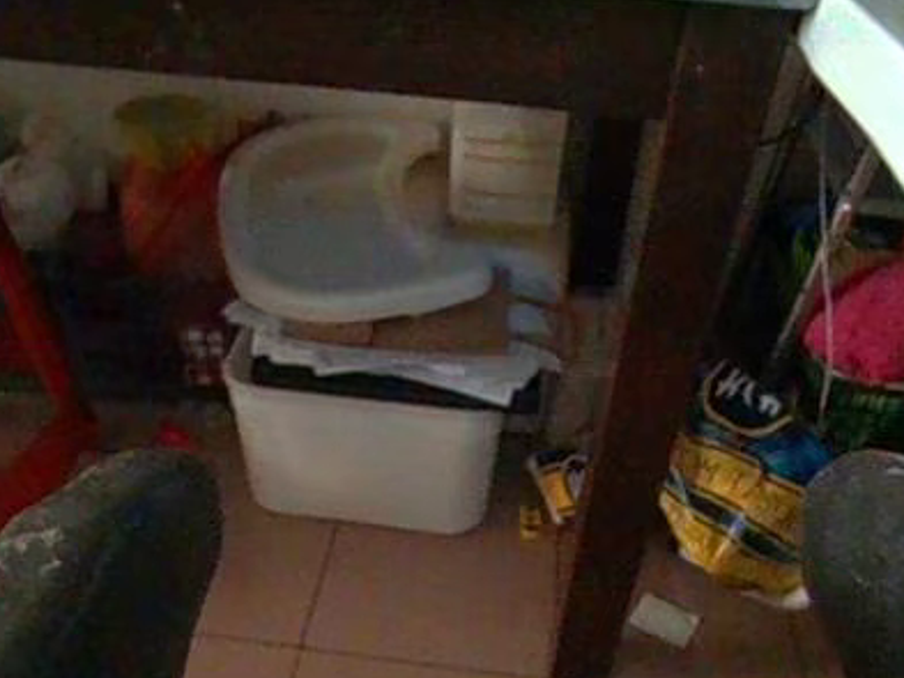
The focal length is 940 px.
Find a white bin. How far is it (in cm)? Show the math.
Location: (387, 463)
Opposite edges: (236, 414), (488, 493)
Size in the image = sqrt((488 - 236)**2 + (493 - 414)**2) = 264 px
Actual size ~ 29.3 cm
Distance = focal length * actual size / size in the image = 940 * 29.3 / 264 = 104.3 cm
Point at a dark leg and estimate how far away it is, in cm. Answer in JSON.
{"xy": [725, 70], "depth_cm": 55.8}
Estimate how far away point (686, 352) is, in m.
0.689
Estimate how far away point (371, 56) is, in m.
0.576
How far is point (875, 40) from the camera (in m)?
0.441
